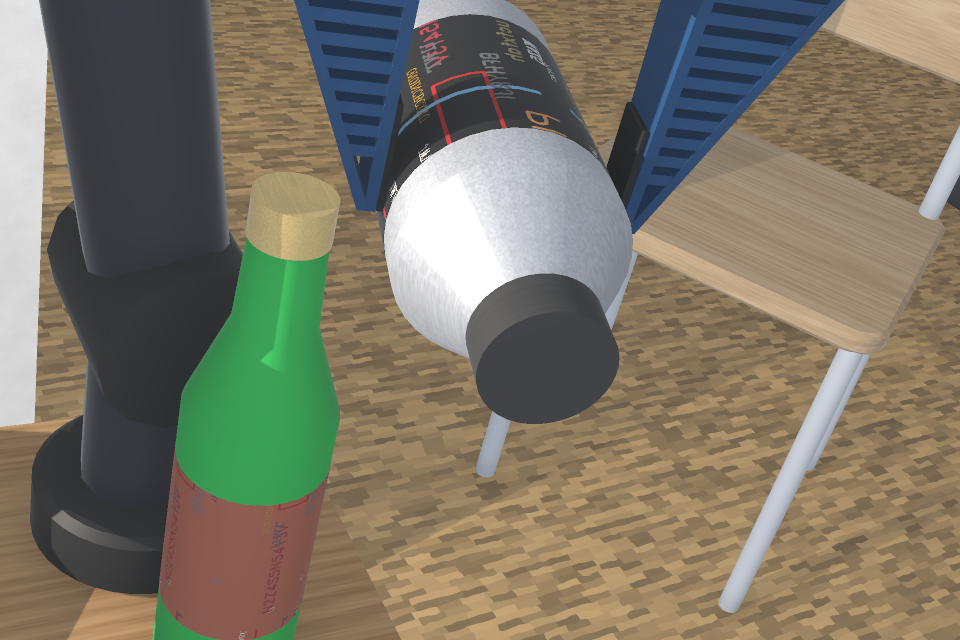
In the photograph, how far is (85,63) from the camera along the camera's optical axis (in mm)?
429

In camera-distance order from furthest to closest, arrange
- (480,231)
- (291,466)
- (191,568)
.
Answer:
(191,568), (291,466), (480,231)

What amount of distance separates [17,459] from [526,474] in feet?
4.010

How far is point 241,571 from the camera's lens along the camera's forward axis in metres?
0.481

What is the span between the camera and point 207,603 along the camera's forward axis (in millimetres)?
492

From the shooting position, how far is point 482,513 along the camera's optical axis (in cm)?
170.3

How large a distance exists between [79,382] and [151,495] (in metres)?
1.254

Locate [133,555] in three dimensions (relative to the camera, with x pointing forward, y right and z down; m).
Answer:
(0.544, -0.151, 0.102)

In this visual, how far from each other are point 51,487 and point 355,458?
1.186 meters

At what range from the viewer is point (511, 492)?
68.97 inches

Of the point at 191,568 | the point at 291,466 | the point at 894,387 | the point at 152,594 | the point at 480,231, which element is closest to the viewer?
the point at 480,231

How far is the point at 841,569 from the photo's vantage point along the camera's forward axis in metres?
1.776

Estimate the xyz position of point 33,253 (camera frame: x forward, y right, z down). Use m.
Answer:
(0.934, -0.333, -0.050)

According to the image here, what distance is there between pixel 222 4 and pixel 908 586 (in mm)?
2017

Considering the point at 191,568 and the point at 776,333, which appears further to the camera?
the point at 776,333

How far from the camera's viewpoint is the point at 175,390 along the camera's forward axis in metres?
0.506

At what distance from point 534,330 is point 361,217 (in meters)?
2.051

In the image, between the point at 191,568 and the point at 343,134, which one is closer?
the point at 343,134

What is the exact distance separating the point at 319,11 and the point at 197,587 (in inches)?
11.77

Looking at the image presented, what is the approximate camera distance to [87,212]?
0.474 meters

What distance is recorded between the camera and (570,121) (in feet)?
0.956

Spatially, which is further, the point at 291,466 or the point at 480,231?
the point at 291,466

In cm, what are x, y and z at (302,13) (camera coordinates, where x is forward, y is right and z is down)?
(25.3, -3.6, -6.2)
